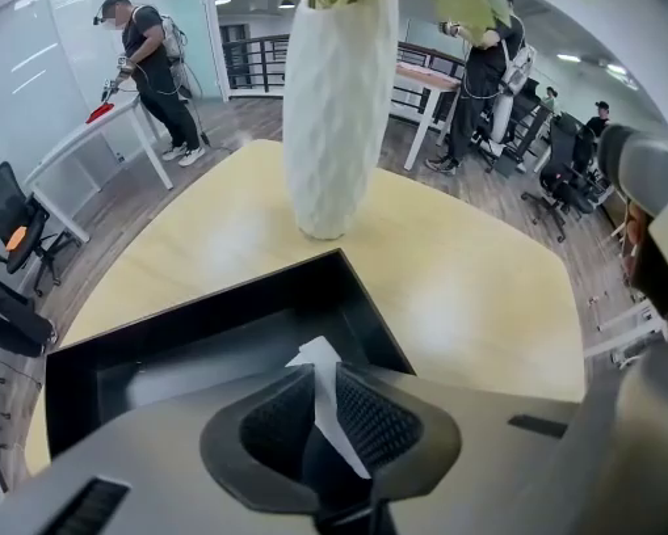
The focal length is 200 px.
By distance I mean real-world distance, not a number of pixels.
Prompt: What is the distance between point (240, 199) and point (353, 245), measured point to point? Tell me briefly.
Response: Estimated: 14.0 centimetres.

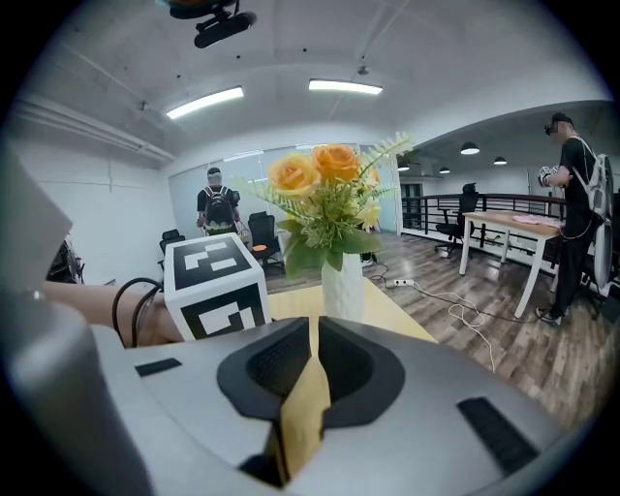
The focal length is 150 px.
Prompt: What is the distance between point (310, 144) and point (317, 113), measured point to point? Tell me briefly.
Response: Estimated: 81.4 centimetres.

